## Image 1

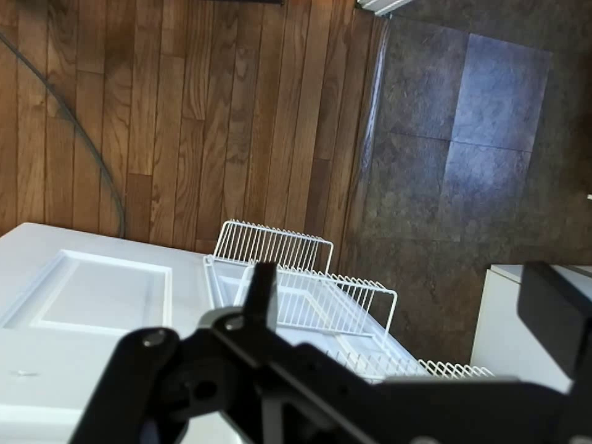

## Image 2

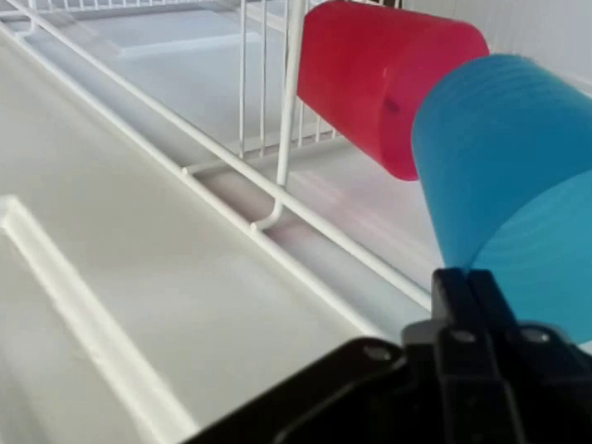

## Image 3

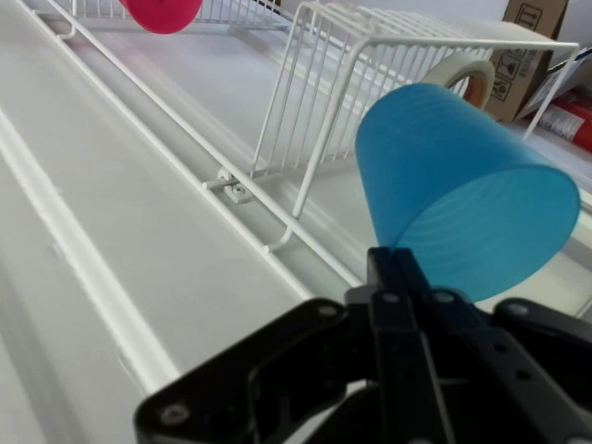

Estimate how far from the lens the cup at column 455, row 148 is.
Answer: 6.1 inches
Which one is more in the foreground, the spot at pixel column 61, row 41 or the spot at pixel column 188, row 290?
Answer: the spot at pixel column 188, row 290
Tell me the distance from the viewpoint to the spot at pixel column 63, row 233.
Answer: 9.4 inches
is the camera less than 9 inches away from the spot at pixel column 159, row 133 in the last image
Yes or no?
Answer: no
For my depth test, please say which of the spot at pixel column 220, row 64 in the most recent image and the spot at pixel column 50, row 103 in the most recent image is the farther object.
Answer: the spot at pixel column 220, row 64 in the most recent image
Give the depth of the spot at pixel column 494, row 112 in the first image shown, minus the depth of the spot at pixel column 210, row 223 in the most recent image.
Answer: 40.4 inches
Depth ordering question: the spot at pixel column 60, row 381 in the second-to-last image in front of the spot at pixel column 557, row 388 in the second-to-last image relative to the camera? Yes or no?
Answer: no
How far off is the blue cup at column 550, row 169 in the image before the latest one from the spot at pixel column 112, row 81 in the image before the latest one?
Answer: 14.2 inches
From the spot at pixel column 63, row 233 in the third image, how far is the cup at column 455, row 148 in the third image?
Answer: 7.8 inches
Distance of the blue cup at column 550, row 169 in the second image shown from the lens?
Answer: 5.6 inches
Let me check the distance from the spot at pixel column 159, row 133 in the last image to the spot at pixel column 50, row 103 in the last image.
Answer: 3.2 inches
